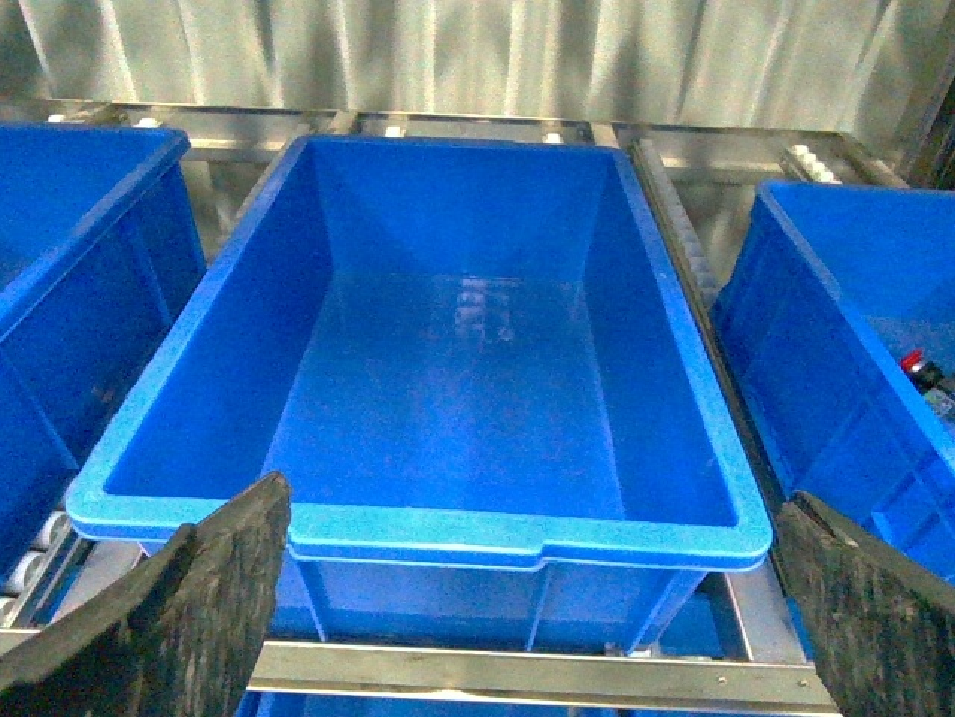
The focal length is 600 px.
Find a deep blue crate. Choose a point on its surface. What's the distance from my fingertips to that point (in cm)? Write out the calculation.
Where the fingertips would meet: at (529, 492), depth ≈ 10.2 cm
Deep blue crate: at (442, 332), depth ≈ 67.8 cm
Forward = object depth − fingertip depth = 67.8 − 10.2 = 57.6 cm
Right of the fingertips ≈ -4.8 cm
Down from the fingertips ≈ -6.0 cm
Total distance = √(forward² + right² + down²) = √(57.6² + (-4.8)² + (-6.0)²) = 58.1 cm
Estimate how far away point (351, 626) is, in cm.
38.9
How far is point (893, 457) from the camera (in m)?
0.390
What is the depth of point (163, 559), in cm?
7.7
